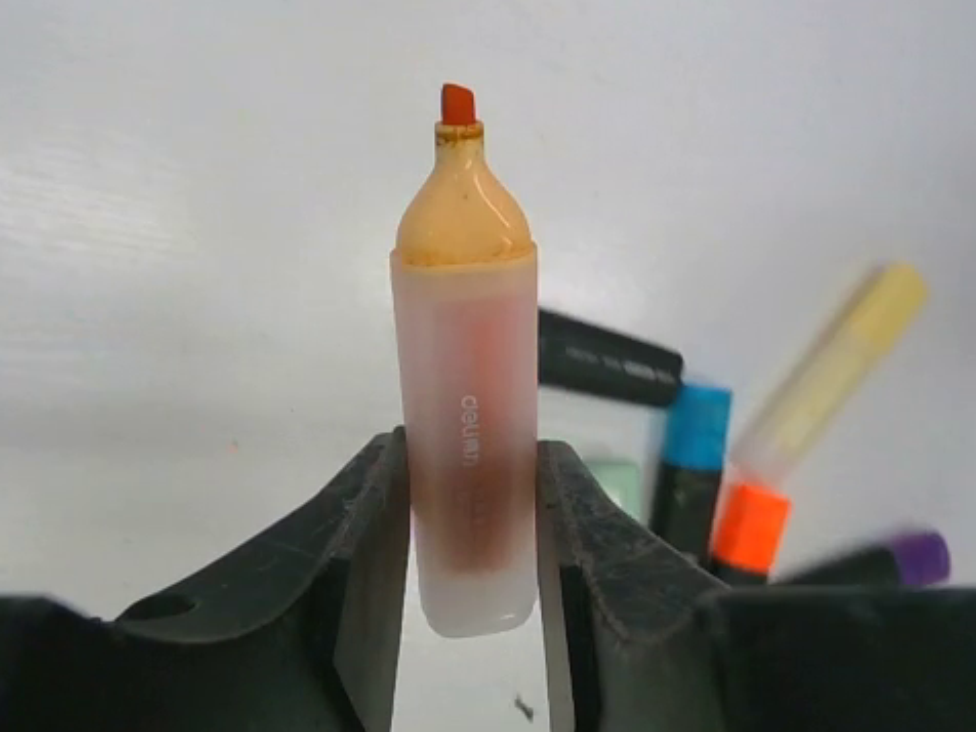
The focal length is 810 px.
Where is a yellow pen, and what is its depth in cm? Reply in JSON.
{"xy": [890, 298], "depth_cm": 34.4}
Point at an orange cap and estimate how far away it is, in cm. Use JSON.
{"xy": [749, 534], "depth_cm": 32.6}
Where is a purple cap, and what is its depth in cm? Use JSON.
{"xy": [921, 554], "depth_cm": 36.1}
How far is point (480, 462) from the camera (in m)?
0.133
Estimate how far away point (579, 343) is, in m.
0.292
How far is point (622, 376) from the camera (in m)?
0.301
